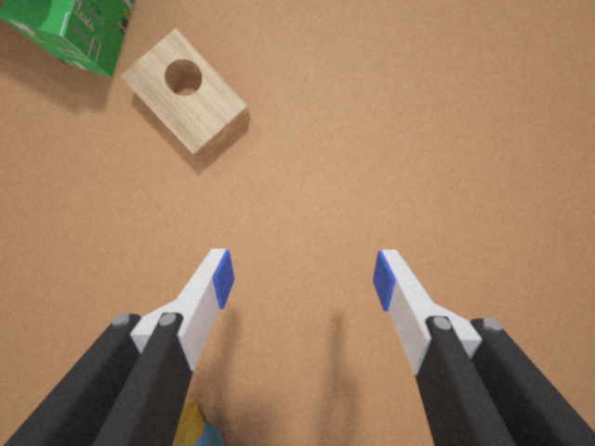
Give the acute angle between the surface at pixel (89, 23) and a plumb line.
0 degrees

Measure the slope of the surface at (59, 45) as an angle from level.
90 degrees

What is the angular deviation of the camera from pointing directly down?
4 degrees

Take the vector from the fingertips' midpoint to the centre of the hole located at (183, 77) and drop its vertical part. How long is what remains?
14 centimetres

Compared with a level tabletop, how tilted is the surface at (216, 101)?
0 degrees

